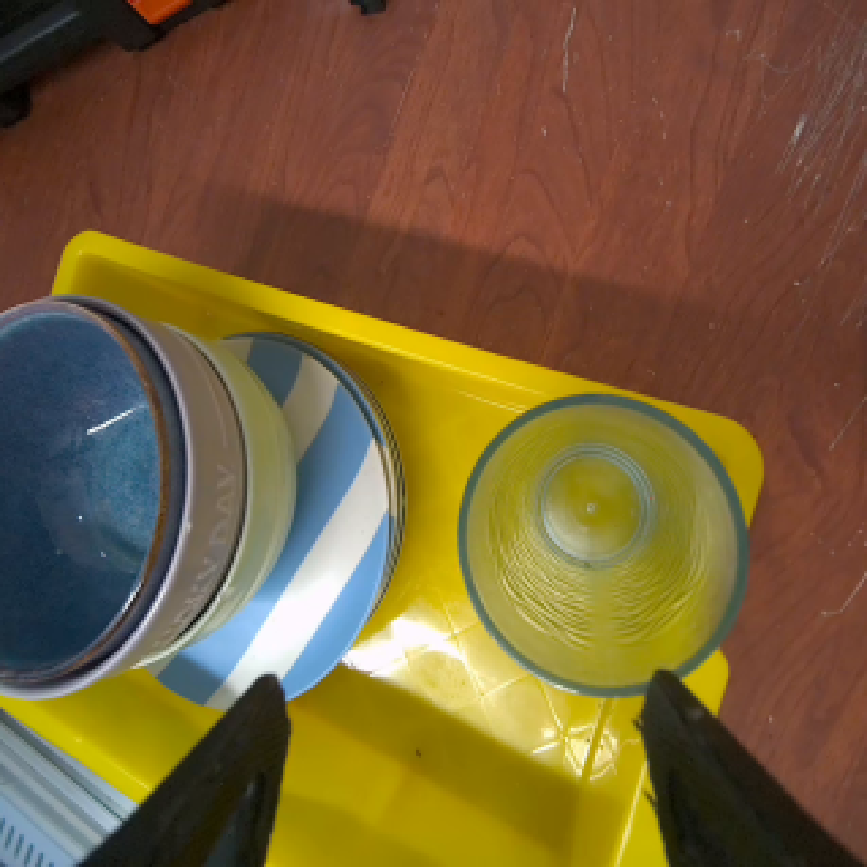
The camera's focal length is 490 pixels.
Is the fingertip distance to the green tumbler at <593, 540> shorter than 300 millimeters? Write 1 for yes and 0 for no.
1
